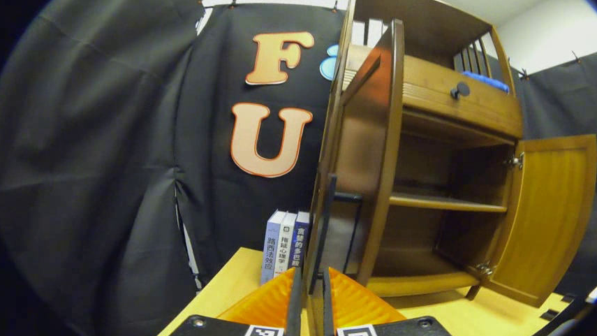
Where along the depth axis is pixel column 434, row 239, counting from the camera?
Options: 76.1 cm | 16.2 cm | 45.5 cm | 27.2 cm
76.1 cm
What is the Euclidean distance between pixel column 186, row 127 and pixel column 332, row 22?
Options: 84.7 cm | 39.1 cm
84.7 cm
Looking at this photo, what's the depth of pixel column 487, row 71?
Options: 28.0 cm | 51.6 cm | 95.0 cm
51.6 cm
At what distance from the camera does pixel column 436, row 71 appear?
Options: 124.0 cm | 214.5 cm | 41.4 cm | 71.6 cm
41.4 cm
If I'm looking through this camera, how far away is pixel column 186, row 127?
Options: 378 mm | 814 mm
814 mm
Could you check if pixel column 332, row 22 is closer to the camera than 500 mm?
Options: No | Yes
No
